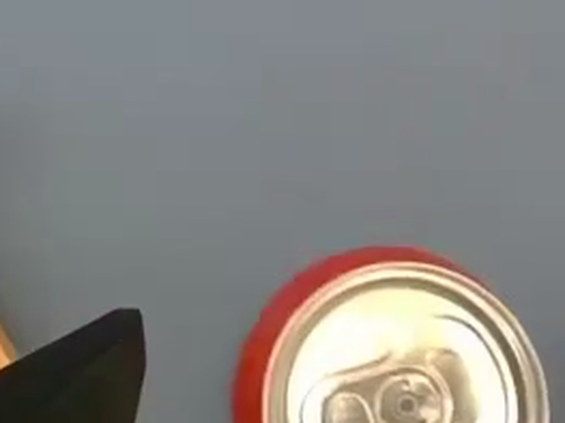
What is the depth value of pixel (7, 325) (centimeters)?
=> About 24.3cm from the camera.
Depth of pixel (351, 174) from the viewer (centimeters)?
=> The depth is 27.2cm.
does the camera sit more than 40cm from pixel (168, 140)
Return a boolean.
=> false
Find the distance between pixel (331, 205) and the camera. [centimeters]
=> Depth: 26.7cm.
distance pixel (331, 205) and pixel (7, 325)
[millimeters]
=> approx 124mm
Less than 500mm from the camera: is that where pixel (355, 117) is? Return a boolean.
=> true
